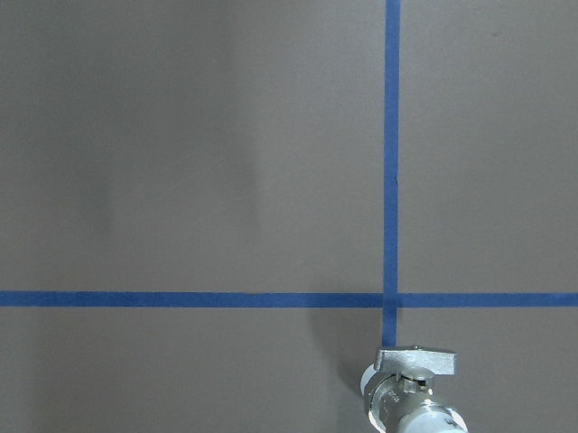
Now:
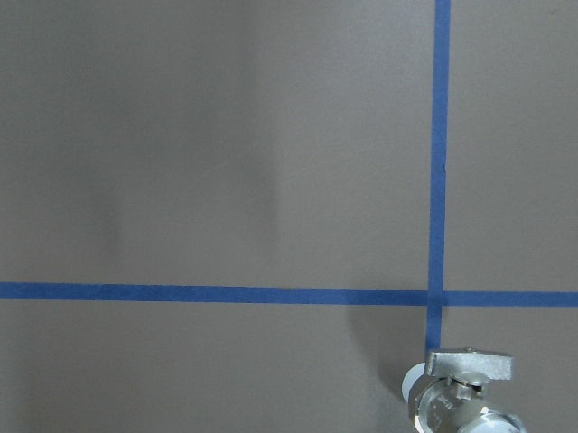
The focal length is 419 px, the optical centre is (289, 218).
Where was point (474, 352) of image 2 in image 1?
[419, 349]
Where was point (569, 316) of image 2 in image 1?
[515, 315]
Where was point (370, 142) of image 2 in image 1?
[327, 156]
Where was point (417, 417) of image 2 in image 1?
[371, 411]
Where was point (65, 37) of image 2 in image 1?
[39, 60]
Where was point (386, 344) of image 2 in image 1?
[345, 344]
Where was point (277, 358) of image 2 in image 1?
[242, 359]
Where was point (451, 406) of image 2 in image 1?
[397, 399]
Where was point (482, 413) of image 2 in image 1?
[424, 404]
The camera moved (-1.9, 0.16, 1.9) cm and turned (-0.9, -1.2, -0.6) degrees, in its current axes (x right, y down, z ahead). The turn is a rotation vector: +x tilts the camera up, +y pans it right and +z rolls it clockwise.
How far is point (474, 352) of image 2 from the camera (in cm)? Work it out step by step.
Same point in image 1: (419, 349)
Lens distortion: small
Without the rotation = (419, 349) rotated by (0.9, 1.2, 0.6) degrees = (427, 344)
Shift in x = 427 − 474 = -47 px
Pixels from centre = 427 − 289 = 138 px
Depth = (focal length × move right − pixels from centre × move ahead) / shift = (419 × (-1.9) − 138 × 1.9) / (-47) = (-796.1 − 262.2) / (-47) = -1058.3 / (-47) = 22.5 cm
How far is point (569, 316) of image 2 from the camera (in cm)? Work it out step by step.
Same point in image 1: (515, 315)
Lens distortion: small
Without the rotation = (515, 315) rotated by (0.9, 1.2, 0.6) degrees = (525, 312)
Shift in x = 525 − 569 = -44 px
Pixels from centre = 525 − 289 = 236 px
Depth = (focal length × move right − pixels from centre × move ahead) / shift = (419 × (-1.9) − 236 × 1.9) / (-44) = (-796.1 − 448.4) / (-44) = -1244.5 / (-44) = 28.3 cm
